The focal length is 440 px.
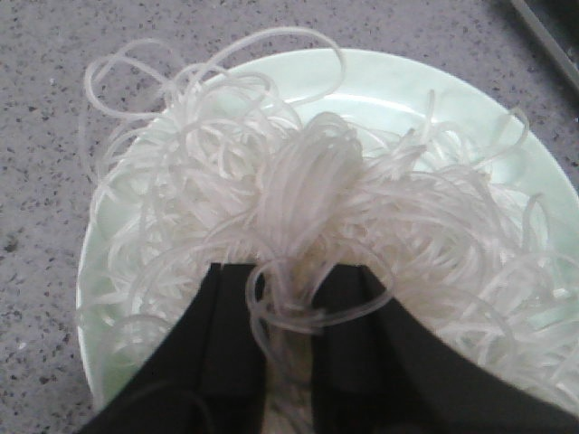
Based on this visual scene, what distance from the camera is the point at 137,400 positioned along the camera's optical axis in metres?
0.069

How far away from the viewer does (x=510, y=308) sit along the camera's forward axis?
5.67 inches

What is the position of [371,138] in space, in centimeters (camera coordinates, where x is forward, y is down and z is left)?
(19.0, -2.5, -3.5)

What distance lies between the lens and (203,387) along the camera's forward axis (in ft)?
0.238

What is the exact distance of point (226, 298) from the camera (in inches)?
3.83

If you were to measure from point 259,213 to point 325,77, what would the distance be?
3.53 inches

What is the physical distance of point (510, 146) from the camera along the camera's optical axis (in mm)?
176

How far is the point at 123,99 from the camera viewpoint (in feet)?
0.673

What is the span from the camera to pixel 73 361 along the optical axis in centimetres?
16.3

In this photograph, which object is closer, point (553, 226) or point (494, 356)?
point (494, 356)

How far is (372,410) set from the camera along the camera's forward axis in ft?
0.253

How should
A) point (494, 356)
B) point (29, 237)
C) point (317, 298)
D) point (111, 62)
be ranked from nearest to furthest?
1. point (317, 298)
2. point (494, 356)
3. point (29, 237)
4. point (111, 62)

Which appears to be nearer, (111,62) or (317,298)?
(317,298)

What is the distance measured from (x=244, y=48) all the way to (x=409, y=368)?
0.589 ft

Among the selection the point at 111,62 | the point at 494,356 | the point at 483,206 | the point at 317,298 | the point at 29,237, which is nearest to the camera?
the point at 317,298

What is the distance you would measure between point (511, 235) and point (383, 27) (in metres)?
0.120

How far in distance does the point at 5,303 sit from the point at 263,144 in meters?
0.116

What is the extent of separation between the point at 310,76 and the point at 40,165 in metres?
0.123

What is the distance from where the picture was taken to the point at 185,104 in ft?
0.568

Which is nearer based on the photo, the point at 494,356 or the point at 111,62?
the point at 494,356

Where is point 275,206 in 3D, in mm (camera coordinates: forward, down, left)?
(127, 3, 4)

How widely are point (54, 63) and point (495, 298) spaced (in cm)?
21.3

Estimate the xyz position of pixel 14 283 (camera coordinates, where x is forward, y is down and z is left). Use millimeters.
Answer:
(173, 34, 107)
